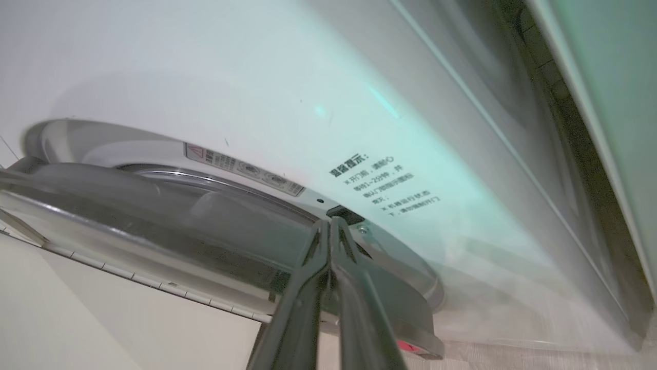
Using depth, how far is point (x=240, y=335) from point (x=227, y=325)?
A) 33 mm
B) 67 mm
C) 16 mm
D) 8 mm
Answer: A)
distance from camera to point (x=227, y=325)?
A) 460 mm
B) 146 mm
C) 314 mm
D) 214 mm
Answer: A)
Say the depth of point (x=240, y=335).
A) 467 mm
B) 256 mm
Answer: A)
